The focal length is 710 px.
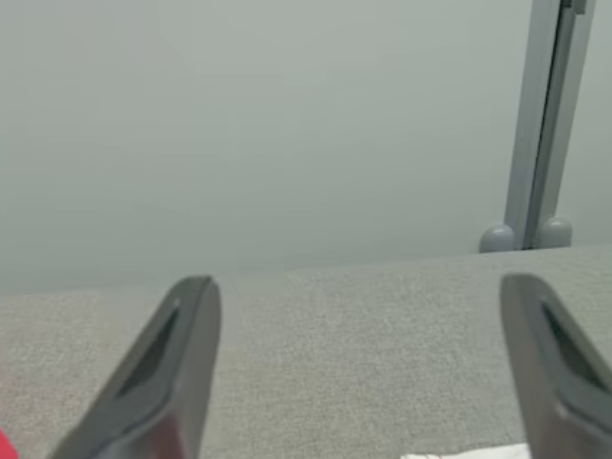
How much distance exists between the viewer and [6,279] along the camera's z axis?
2.366 ft

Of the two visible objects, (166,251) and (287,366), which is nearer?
(287,366)

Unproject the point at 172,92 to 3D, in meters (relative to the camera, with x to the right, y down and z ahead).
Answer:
(-0.119, -0.122, 0.657)

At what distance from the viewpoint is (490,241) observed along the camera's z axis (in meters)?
0.779

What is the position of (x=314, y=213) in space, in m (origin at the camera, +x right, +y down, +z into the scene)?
(0.010, -0.014, 0.736)

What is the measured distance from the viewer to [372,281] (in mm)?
445

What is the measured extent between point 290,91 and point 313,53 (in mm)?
41

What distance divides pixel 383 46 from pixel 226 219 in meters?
0.229

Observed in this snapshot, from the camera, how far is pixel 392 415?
0.326 metres

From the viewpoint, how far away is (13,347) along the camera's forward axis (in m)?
0.399

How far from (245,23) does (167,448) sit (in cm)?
59.0

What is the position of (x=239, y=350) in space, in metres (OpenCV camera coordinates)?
(-0.034, 0.064, 0.382)

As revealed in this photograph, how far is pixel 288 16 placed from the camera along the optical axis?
0.637m

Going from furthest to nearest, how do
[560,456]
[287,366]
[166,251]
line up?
[166,251] → [287,366] → [560,456]

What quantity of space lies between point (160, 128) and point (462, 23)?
11.73 inches

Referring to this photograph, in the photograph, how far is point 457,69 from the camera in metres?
0.681

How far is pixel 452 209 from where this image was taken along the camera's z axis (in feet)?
2.486

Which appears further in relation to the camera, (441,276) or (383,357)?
(441,276)

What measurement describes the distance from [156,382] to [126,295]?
37.8 cm

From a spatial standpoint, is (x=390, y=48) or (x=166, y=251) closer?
(x=390, y=48)

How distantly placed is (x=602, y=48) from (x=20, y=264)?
24.14 inches

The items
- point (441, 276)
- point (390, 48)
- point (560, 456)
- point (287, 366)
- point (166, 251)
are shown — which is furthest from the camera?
point (166, 251)

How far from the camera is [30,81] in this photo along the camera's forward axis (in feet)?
2.082
